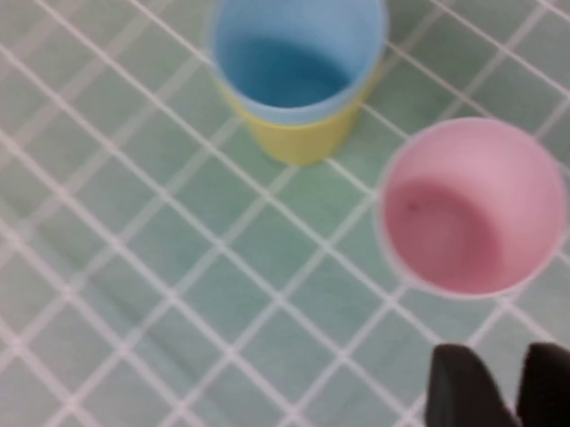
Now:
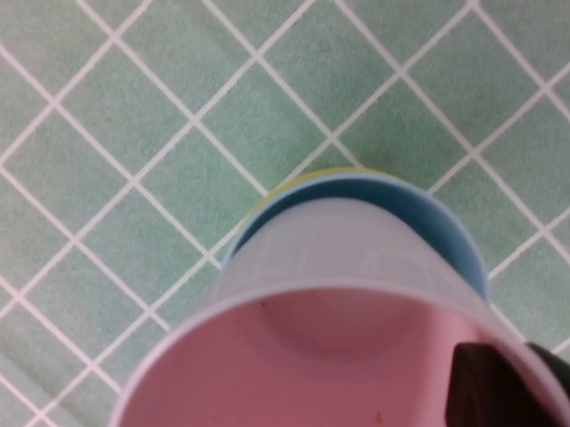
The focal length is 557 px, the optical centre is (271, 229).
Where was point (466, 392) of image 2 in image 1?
on the gripper
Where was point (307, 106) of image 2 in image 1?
hidden
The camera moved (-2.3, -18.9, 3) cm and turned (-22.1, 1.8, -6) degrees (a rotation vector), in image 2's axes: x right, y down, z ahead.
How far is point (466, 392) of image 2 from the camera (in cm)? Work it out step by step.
In image 1: it moves with the camera, so can't triangulate
Depth by eye ~ 10.1 cm
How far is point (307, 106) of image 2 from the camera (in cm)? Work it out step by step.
In image 1: hidden, so can't triangulate
Depth by eye ~ 26.6 cm
